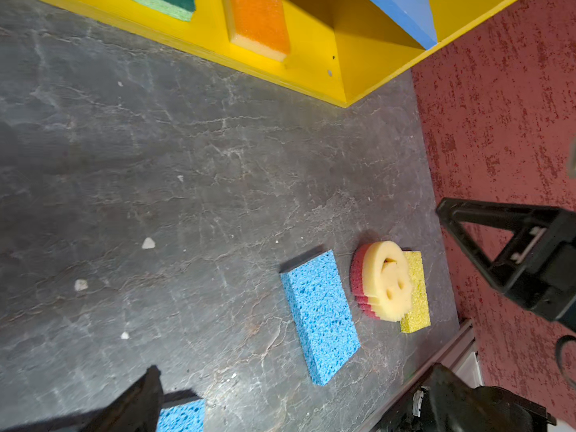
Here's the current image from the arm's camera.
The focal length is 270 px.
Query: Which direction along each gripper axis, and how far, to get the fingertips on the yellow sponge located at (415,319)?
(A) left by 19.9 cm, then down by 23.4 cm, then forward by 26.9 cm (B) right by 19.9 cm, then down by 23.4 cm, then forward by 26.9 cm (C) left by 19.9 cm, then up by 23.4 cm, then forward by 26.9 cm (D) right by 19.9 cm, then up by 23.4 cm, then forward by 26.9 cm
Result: (B)
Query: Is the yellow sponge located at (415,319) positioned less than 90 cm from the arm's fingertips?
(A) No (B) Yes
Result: (B)
